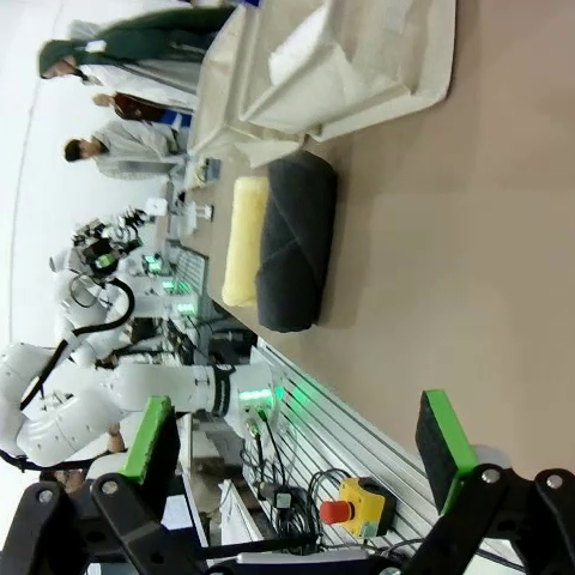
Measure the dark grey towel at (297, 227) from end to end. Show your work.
Physical span ≈ 21.7 cm
Edges: (286, 331), (306, 151)
Span in pixels = √((306 - 286)² + (331 - 151)²) = 181 px
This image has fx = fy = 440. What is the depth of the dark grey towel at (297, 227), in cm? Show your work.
Distance = focal length × physical span / span in pixels = 440 × 21.7 / 181 = 52.8 cm
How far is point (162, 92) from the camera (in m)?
1.798
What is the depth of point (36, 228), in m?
4.350
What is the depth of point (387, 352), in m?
0.418
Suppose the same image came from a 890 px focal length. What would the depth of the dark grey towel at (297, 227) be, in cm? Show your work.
Distance = focal length × physical span / span in pixels = 890 × 21.7 / 181 = 106.7 cm
